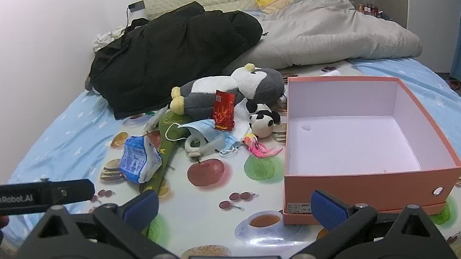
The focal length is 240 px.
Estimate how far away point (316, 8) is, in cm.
126.3
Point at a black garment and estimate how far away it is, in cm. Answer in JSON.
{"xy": [189, 43], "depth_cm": 77.9}
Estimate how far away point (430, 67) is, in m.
1.622
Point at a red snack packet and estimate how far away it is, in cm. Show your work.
Pixel: (223, 116)
Edges: (213, 110), (233, 110)
Span in pixels = 233 - 213 = 20 px
Physical span: about 5.3 cm
Distance = focal length * physical span / span in pixels = 240 * 5.3 / 20 = 63.6 cm
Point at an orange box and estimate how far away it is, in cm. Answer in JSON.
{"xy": [363, 141], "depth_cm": 51.1}
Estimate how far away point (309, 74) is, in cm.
83.1
